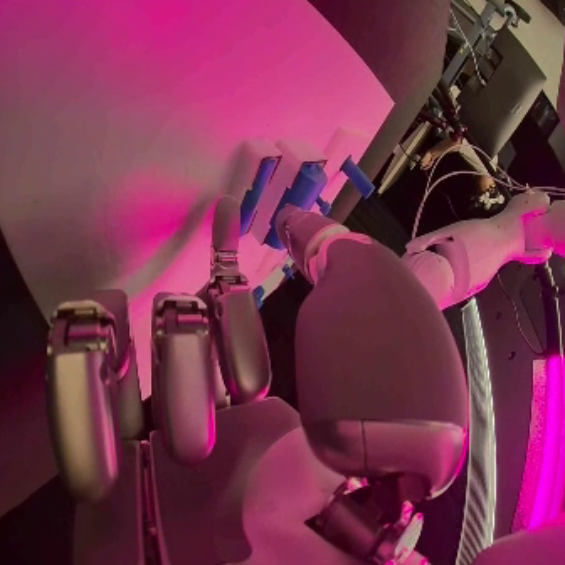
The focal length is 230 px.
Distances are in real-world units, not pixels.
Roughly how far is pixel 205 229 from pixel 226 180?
3.0cm

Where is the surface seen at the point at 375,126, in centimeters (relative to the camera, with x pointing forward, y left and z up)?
(27.1, -13.2, 17.0)

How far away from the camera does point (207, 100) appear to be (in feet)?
0.244

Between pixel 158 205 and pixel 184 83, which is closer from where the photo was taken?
pixel 184 83

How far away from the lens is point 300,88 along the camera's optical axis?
0.111m

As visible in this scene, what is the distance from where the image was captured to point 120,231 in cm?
8.0

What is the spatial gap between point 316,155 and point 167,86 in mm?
113

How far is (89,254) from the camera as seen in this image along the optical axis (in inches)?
2.87

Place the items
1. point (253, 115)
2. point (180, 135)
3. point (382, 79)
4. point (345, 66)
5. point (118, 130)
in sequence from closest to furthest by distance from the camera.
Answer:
point (118, 130) → point (180, 135) → point (253, 115) → point (345, 66) → point (382, 79)

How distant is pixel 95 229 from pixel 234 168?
0.076 metres

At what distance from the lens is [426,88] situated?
395mm

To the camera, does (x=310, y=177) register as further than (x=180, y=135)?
Yes

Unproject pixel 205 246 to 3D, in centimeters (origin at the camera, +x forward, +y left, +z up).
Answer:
(15.0, 5.3, 2.0)

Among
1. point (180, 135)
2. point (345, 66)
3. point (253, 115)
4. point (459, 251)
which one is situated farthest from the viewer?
point (459, 251)

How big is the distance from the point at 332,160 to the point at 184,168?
16.1cm

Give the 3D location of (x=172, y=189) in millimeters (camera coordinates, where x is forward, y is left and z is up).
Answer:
(92, 50, 34)

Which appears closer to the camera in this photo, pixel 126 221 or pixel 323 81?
pixel 126 221

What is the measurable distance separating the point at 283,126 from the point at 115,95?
100 mm

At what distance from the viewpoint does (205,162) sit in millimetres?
97

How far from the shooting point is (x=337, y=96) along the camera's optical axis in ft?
0.481

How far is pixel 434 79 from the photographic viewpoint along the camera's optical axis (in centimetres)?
41.2

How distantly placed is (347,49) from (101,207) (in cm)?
15.8

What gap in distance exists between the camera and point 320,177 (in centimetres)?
14.9
